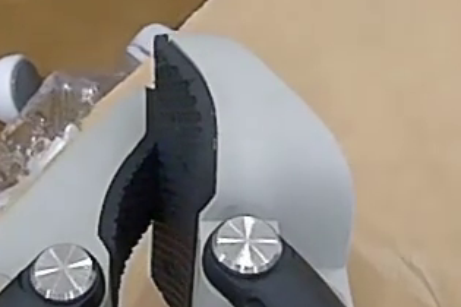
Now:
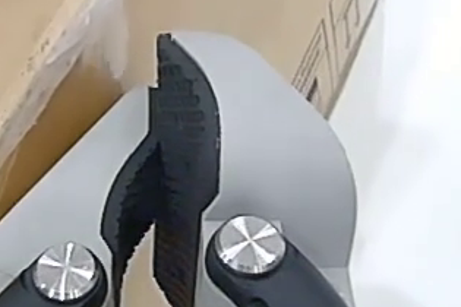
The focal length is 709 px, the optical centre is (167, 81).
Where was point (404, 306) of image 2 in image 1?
out of view
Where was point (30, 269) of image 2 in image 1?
on the gripper
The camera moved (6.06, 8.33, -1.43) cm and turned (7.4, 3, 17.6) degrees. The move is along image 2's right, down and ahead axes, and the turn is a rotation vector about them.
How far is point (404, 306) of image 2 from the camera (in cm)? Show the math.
In image 1: out of view, so can't triangulate
Depth ≈ 22.0 cm
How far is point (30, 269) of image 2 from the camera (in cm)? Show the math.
In image 1: it moves with the camera, so can't triangulate
Depth ≈ 8.7 cm
